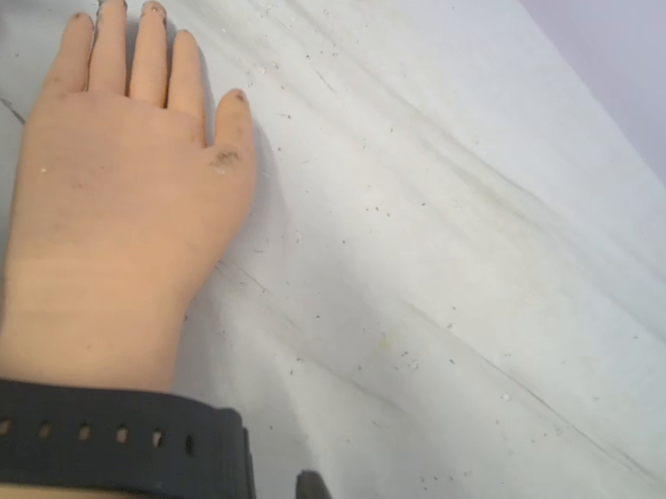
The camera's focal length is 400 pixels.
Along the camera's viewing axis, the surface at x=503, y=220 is 27.8 centimetres out.
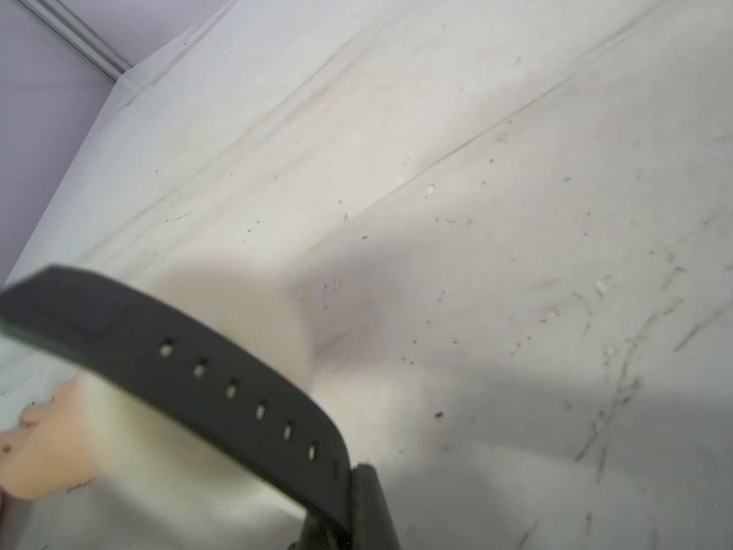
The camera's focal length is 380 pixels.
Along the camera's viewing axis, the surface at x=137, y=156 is 37.3 centimetres out.
